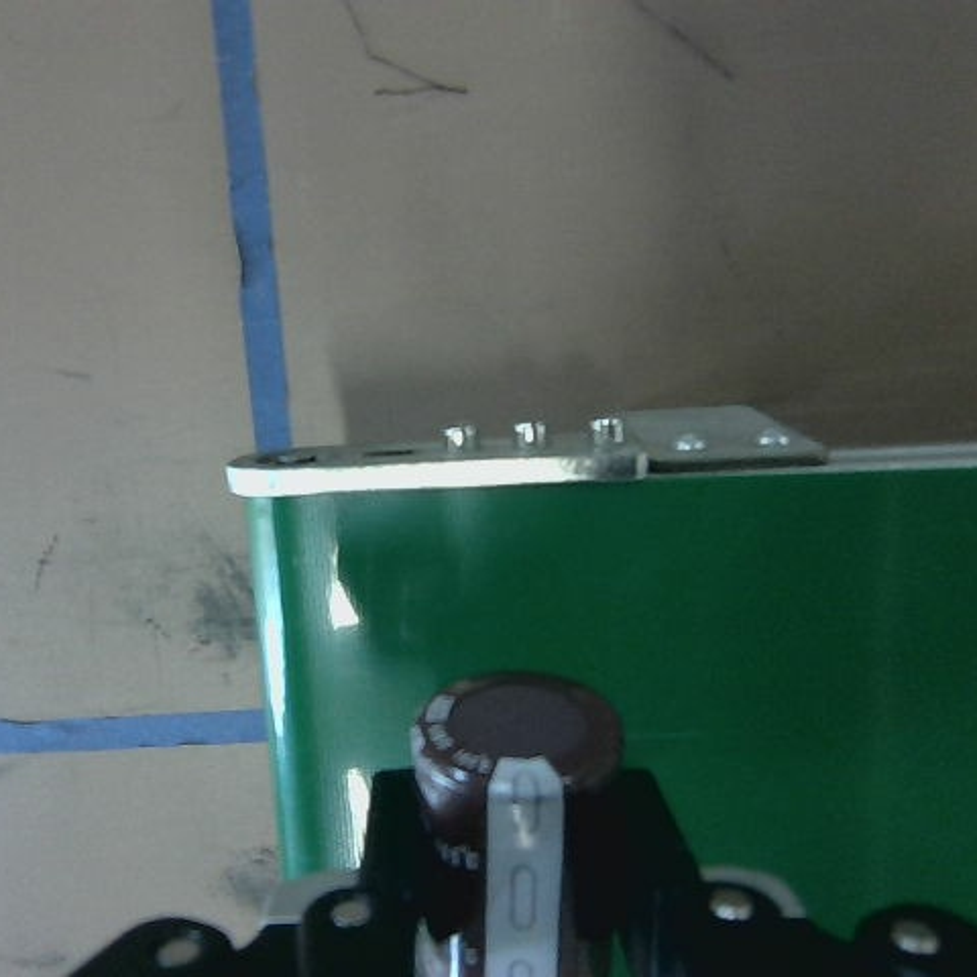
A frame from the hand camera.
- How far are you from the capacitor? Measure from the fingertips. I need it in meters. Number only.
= 0.03
